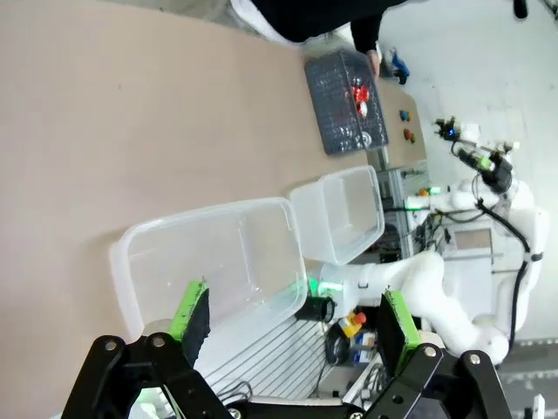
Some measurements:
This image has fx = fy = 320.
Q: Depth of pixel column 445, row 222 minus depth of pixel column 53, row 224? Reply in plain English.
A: I'd say 235.2 cm.
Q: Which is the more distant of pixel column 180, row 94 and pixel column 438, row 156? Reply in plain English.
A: Pixel column 438, row 156, I'd say.
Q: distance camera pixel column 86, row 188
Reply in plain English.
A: 38.7 cm or so.
